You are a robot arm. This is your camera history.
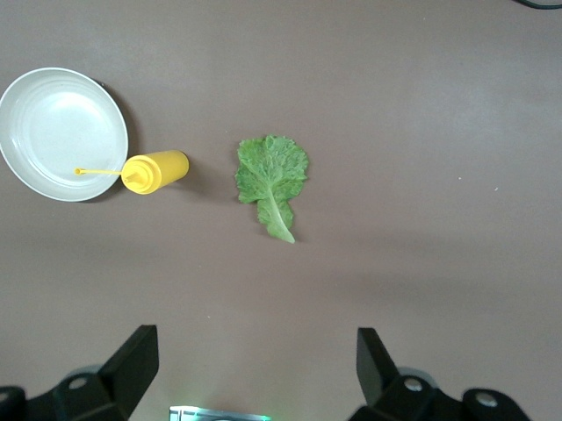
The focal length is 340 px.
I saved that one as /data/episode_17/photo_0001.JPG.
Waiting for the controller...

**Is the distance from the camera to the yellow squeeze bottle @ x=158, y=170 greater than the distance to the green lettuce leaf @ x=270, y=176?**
No

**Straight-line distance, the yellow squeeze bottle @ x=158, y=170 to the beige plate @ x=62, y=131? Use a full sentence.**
The distance separating the yellow squeeze bottle @ x=158, y=170 and the beige plate @ x=62, y=131 is roughly 9.4in.

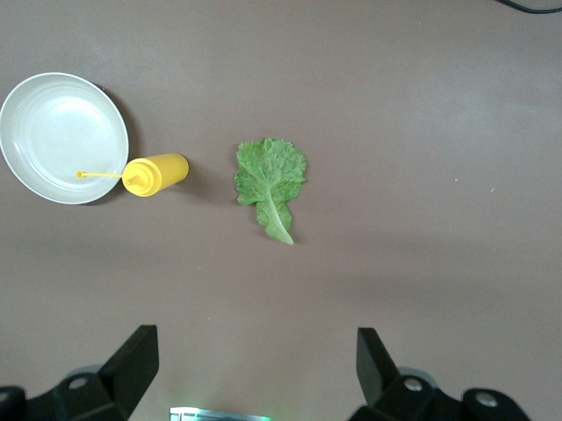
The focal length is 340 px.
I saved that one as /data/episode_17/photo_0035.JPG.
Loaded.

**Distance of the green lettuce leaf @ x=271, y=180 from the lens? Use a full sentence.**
Looking through the camera, the green lettuce leaf @ x=271, y=180 is about 21.2in away.

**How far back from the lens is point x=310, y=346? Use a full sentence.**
The depth of point x=310, y=346 is 24.6in.

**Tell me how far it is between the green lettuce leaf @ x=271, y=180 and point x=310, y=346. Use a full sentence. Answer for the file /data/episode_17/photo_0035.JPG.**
The vector from the green lettuce leaf @ x=271, y=180 to point x=310, y=346 has a length of 12.5in.

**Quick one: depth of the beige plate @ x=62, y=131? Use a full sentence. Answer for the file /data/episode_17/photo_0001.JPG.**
The camera sees the beige plate @ x=62, y=131 at a depth of 20.8in.

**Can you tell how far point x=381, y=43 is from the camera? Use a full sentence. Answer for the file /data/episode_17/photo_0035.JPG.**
From the lens, point x=381, y=43 is about 20.2in away.

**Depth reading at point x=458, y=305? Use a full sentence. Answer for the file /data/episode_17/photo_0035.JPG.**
The z-distance from the camera to point x=458, y=305 is 23.9in.

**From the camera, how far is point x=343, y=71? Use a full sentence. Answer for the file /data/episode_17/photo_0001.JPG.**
Point x=343, y=71 sits 20.3in from the camera.

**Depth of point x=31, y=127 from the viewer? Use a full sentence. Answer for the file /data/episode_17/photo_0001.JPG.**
The estimated depth of point x=31, y=127 from the camera is 20.7in.

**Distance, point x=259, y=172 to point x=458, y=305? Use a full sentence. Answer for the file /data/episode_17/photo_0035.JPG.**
Point x=458, y=305 lies at a distance from point x=259, y=172 of about 16.8in.

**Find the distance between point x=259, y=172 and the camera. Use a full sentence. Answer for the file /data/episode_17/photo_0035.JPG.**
Point x=259, y=172 has a depth from the camera of 21.1in.

